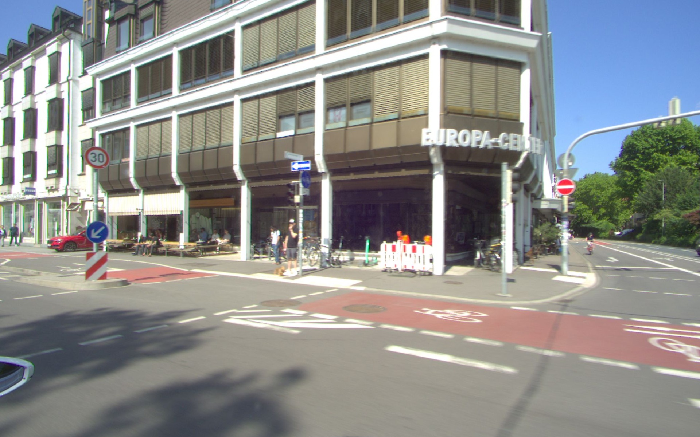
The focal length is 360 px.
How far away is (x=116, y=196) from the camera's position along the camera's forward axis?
2299cm

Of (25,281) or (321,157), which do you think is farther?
(321,157)

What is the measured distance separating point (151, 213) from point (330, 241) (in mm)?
12580

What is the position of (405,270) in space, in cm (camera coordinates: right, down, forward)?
(192, 153, 1250)

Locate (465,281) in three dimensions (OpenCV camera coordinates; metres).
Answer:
(3.58, 1.68, 11.13)

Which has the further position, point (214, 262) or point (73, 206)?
point (73, 206)

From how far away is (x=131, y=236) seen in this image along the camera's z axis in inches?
970

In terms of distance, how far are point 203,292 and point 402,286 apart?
5.30 metres

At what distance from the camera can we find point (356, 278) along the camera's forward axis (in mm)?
11756

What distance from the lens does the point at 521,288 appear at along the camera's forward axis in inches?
400

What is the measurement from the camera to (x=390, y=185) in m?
16.1

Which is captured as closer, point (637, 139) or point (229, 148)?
point (229, 148)

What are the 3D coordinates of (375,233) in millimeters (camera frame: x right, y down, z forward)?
(1296, 412, 18679)

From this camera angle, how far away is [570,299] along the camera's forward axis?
916cm

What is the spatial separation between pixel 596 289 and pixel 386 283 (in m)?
6.29

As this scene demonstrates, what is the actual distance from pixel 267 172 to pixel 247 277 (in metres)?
5.46

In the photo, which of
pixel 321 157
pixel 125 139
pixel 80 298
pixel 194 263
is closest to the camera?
pixel 80 298

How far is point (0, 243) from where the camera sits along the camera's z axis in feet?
93.7

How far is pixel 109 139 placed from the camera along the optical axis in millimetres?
23337

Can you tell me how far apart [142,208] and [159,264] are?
794cm

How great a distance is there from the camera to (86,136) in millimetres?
24371

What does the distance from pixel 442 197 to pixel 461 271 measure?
117 inches

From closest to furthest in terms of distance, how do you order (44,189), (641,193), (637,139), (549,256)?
(549,256)
(44,189)
(641,193)
(637,139)
